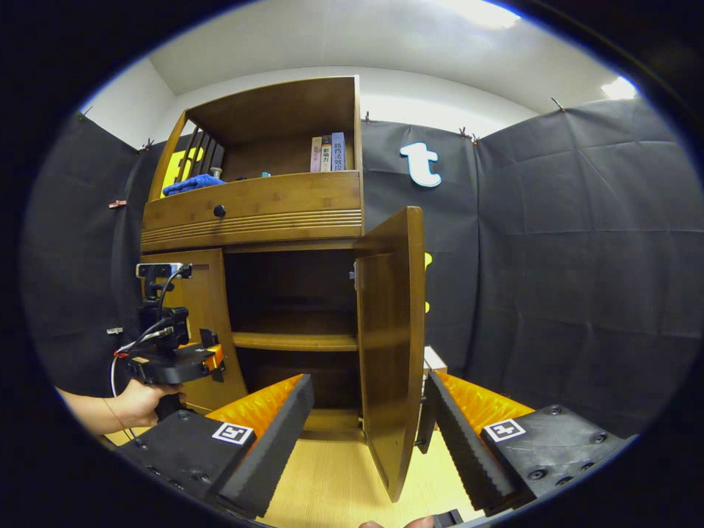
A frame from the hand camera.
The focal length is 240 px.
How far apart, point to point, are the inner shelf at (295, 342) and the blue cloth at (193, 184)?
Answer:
0.470 m.
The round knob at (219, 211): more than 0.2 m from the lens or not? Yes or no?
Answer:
Yes.
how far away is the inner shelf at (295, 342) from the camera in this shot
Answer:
0.445 m.
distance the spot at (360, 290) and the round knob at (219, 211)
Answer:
0.307 m.
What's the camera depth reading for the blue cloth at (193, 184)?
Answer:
0.432 m.
